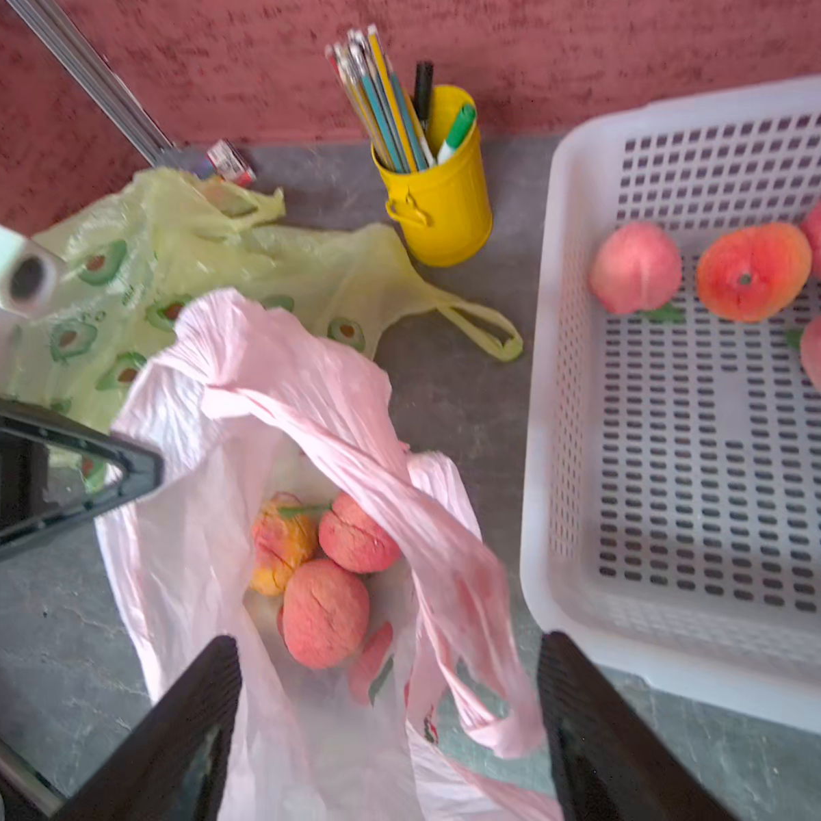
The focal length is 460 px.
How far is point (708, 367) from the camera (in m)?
0.357
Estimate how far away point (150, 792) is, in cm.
6.2
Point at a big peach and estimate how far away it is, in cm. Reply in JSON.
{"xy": [754, 266], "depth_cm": 31.3}
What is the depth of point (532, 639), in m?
0.332
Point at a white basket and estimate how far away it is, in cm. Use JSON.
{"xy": [782, 549], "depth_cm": 30.0}
